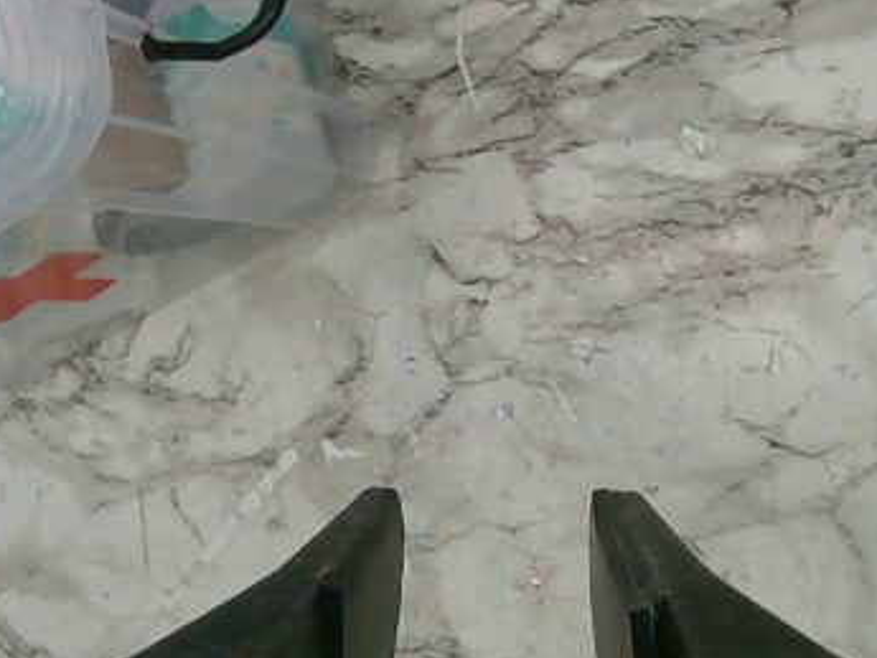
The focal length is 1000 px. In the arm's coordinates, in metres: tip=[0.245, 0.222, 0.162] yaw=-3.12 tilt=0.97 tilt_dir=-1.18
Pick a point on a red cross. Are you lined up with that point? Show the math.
Red cross: pixel (54, 278)
Where the gripper would land if lowered straight down: (752, 448)
Error right in the image ~ -0.212 m
Error up in the image ~ 0.055 m
Image right, in the arm's axes = (cos(yaw), sin(yaw)) = (cos(-3.12), sin(-3.12)) = (-1.000, -0.022)
Image up, in the arm's axes = (-sin(yaw), cos(yaw)) = (0.022, -1.000)
Move = error right * image right + error up * image up = -0.212 * (-1.000, -0.022) + 0.055 * (0.022, -1.000) = (0.213, -0.050) m
Target = tip + move = (0.245, 0.222) + (0.213, -0.050) = (0.458, 0.172) m
Distance to move = sqrt(0.213**2 + (-0.050)**2) = 0.219 m
Lined up (within 0.02 m)? 0.219 >= 0.02, so no
